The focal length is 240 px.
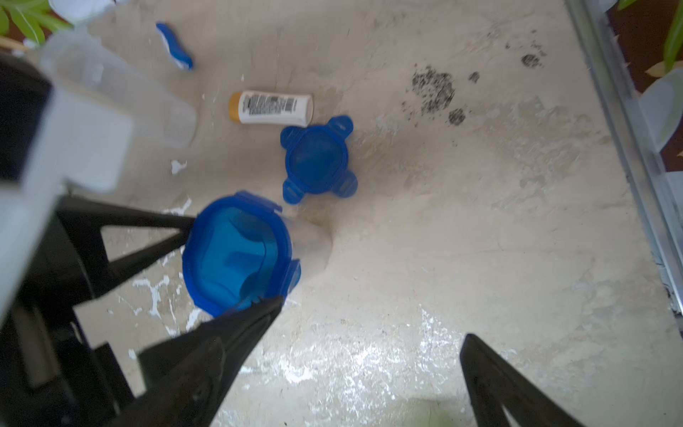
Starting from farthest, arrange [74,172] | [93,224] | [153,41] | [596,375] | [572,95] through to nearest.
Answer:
[153,41]
[572,95]
[596,375]
[93,224]
[74,172]

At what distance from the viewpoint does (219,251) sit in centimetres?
17.8

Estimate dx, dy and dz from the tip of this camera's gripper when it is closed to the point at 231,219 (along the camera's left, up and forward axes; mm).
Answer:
(80, 46, 83)

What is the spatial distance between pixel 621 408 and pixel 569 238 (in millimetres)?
152

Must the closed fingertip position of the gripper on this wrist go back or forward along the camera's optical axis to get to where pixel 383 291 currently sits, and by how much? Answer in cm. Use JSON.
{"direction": "forward", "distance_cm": 19.1}

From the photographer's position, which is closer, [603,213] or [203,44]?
[603,213]

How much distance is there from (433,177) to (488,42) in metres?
0.164

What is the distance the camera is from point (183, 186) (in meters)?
0.371

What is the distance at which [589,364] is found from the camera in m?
0.235

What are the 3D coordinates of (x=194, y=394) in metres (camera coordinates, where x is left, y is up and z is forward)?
(0.048, -0.056, 0.079)

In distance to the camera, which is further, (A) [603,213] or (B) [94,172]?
(A) [603,213]

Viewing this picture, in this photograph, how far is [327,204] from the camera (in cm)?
31.3

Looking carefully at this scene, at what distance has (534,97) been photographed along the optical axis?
268mm

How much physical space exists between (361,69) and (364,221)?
19.0 centimetres

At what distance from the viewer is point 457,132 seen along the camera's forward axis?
28.3cm

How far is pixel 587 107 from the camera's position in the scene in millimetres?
255

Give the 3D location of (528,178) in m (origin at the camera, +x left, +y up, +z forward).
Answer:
(-0.206, 0.034, 0.261)

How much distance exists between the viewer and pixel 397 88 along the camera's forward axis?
0.306m

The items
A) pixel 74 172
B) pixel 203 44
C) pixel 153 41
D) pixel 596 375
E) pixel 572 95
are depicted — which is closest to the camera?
pixel 74 172

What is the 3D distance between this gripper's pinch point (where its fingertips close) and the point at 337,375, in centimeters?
23.6

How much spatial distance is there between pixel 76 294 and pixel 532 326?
1.166ft

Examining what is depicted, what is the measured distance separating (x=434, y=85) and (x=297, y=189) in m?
0.209

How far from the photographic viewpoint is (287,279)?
0.164 meters

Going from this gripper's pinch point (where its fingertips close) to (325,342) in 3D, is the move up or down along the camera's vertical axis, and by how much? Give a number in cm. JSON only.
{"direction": "down", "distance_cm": 9.9}

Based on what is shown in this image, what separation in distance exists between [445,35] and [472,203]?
198 millimetres

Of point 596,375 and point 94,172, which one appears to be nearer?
point 94,172

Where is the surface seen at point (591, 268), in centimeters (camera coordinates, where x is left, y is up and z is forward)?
(-25.4, -5.2, 24.1)
